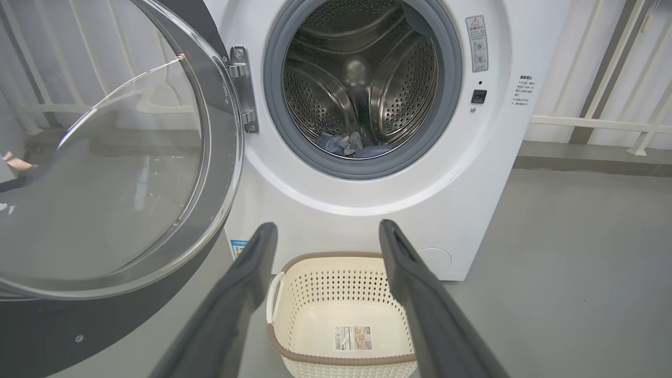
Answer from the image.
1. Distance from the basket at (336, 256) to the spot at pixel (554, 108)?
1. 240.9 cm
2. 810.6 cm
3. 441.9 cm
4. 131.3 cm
4.
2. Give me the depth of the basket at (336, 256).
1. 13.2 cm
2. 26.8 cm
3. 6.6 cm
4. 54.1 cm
4.
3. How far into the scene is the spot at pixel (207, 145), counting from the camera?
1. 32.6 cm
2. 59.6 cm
1.
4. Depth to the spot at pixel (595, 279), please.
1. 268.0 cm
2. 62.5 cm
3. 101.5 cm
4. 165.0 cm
2.
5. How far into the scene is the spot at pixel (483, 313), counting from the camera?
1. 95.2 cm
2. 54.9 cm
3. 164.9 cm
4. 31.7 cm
2.
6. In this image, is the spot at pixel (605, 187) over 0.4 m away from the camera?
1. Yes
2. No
1.
